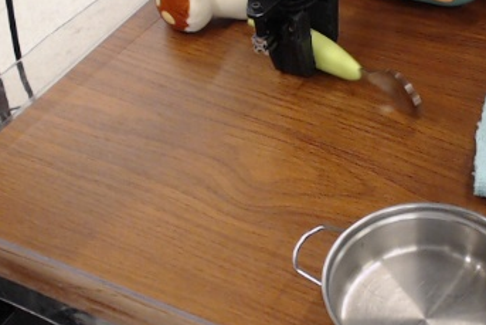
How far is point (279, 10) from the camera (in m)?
0.51
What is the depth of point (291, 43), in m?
0.52
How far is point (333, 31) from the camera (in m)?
0.57
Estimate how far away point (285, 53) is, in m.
0.54
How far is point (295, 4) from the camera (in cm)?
52.6
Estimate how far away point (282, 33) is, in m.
0.52
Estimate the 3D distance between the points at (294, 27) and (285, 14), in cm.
0.9
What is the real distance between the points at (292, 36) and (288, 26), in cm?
0.7
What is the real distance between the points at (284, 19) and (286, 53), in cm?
3.5
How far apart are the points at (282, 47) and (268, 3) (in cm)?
4.8
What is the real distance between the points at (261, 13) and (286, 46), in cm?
5.0
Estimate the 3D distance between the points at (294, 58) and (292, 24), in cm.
3.5
